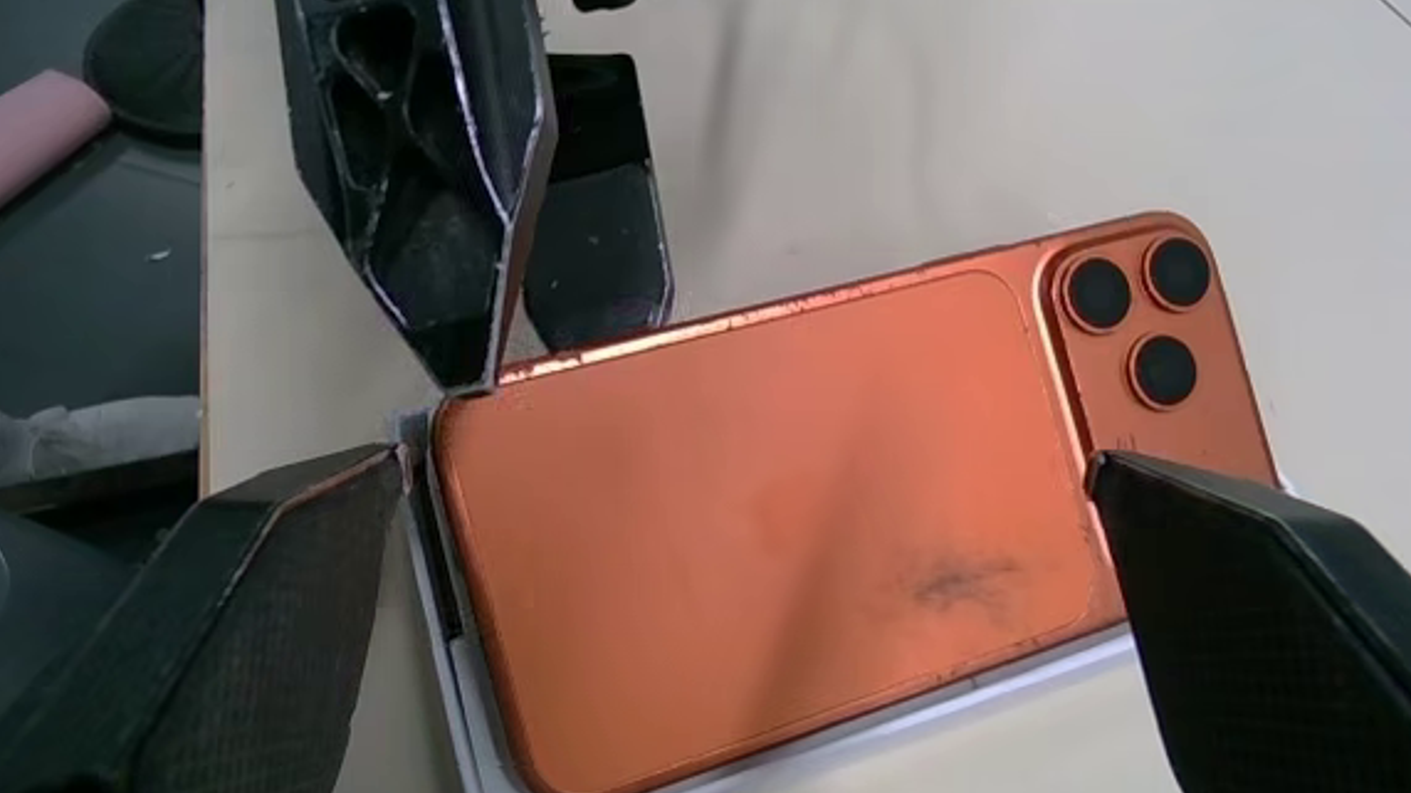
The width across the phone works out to 69 mm.
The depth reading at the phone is 158 mm.
